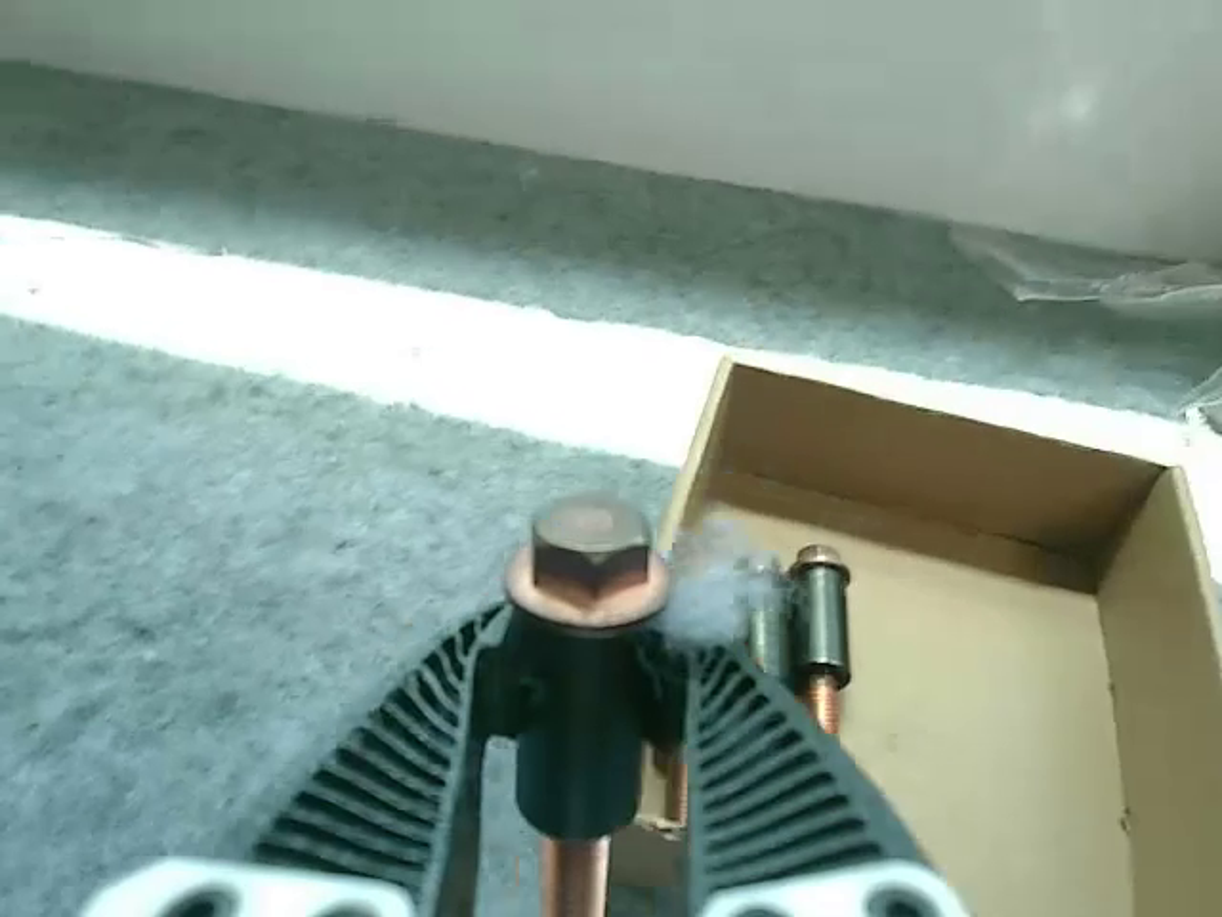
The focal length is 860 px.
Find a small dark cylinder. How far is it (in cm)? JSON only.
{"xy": [821, 577], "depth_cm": 26.6}
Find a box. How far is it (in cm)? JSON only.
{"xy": [1033, 698], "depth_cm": 26.5}
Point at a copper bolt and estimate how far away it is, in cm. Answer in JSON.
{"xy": [575, 864], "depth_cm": 12.5}
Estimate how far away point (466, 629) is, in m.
0.115
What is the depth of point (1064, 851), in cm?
23.4
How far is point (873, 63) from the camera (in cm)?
41.1
